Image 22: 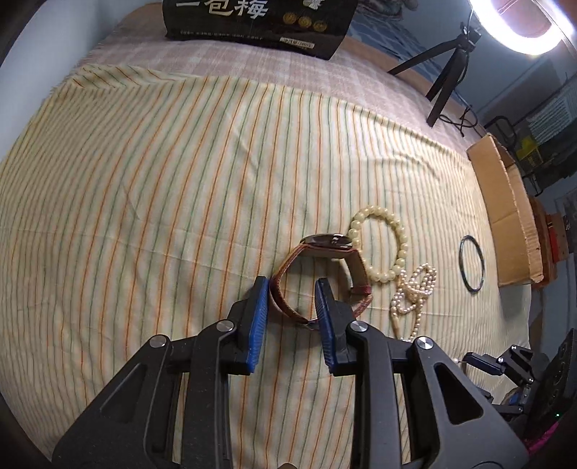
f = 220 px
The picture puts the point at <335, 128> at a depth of 7.3in.
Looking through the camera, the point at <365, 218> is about 6.4in away.
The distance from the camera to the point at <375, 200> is 6.9in.
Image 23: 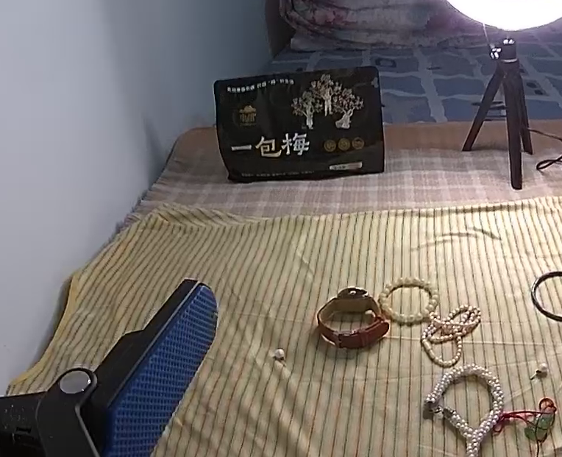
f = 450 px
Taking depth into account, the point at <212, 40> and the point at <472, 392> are 32.7in apart.
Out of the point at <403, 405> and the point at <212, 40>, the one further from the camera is the point at <212, 40>.
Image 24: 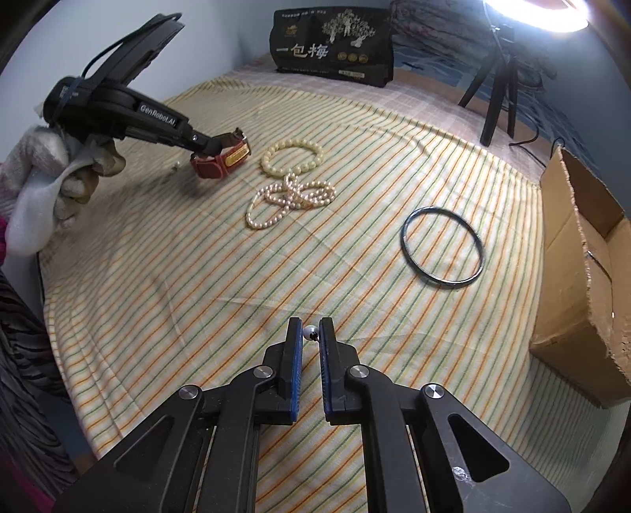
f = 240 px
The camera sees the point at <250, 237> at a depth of 6.9in.
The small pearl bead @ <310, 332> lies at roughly 4.9in from the camera.
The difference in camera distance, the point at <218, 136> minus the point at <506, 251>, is 2.3in.
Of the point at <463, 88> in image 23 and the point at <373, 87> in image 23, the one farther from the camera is the point at <463, 88> in image 23.
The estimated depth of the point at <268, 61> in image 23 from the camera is 50.9in.
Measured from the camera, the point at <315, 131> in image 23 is 24.4in away.
